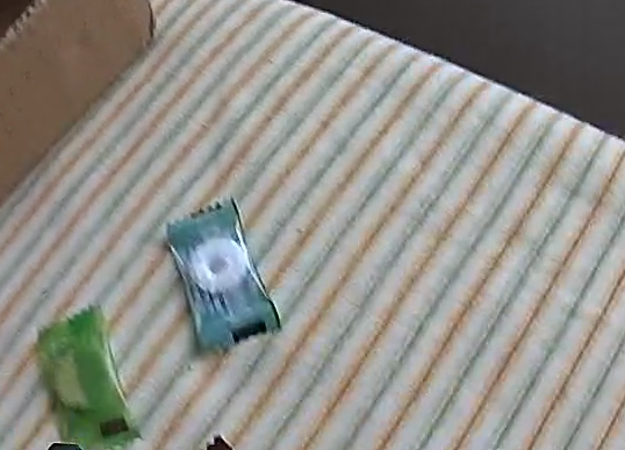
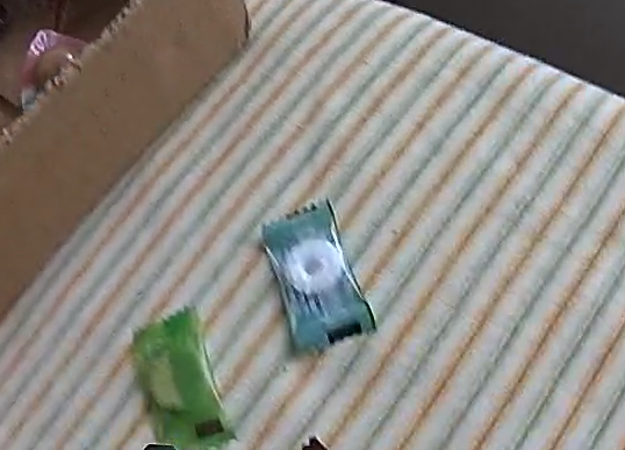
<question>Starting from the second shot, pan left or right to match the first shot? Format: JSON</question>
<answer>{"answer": "right"}</answer>
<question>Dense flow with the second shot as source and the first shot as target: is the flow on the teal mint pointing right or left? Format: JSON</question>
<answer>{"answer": "left"}</answer>
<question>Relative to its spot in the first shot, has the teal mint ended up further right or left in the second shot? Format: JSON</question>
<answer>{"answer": "right"}</answer>
